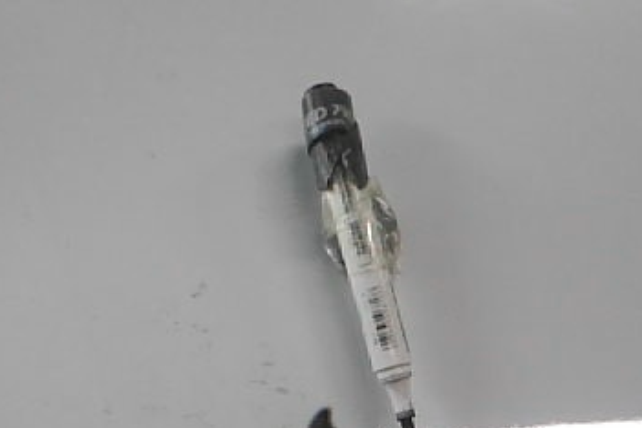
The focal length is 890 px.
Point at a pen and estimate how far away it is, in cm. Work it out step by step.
Pixel: (361, 233)
Opposite edges: (312, 88), (411, 383)
Size in the image = √((411 - 312)² + (383 - 88)²) = 311 px
Real size ≈ 11.7 cm
Distance = focal length × real size / size in the image = 890 × 11.7 / 311 = 33.5 cm
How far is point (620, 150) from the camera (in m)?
0.362
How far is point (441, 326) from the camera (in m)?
0.350
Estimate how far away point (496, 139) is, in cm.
36.5
